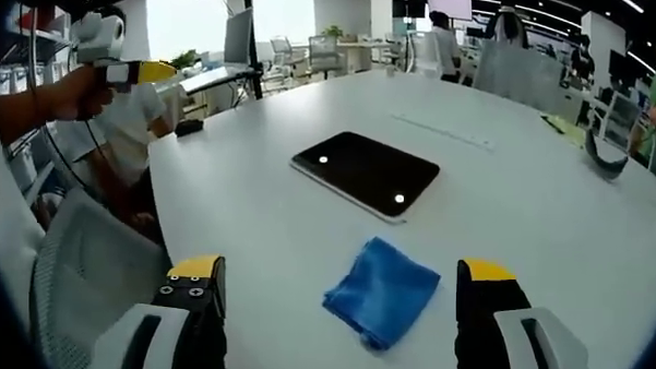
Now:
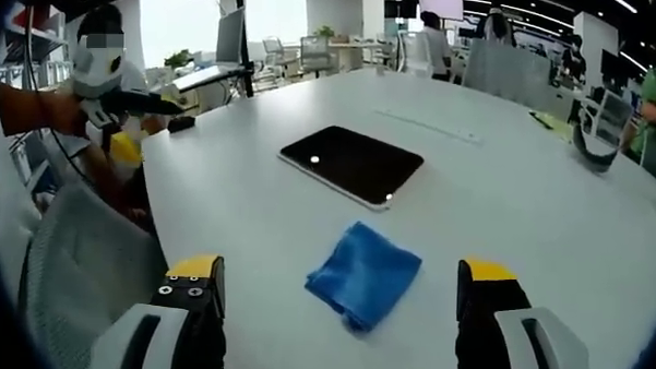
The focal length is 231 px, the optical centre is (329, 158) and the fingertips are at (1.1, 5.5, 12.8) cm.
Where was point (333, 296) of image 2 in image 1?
[352, 316]
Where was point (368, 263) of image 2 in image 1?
[387, 280]
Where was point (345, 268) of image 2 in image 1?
[363, 285]
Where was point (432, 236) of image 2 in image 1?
[447, 244]
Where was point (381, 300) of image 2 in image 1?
[399, 319]
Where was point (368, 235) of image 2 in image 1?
[386, 251]
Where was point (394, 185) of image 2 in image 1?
[411, 195]
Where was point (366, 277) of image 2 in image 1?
[384, 295]
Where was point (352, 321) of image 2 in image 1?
[371, 341]
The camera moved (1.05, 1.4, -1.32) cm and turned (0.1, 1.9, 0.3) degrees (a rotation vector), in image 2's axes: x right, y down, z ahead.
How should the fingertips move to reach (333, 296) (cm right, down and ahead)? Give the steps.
Same point in image 1: (352, 316)
Lens distortion: too large to triangulate
Estimated depth ≈ 18.5 cm
Right of the camera ≈ 0.3 cm
Down from the camera ≈ 12.7 cm
From the fingertips = (right, down, depth) - fingertips = (0.3, 12.7, 18.5) - (1.1, 5.5, 12.8) = (-0.8, 7.2, 5.7) cm
Between the fingers? no
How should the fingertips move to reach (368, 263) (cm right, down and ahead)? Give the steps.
Same point in image 1: (387, 280)
Lens distortion: too large to triangulate
Estimated depth ≈ 20.8 cm
Right of the camera ≈ 3.8 cm
Down from the camera ≈ 10.3 cm
From the fingertips = (right, down, depth) - fingertips = (3.8, 10.3, 20.8) - (1.1, 5.5, 12.8) = (2.7, 4.8, 8.0) cm
Between the fingers? no
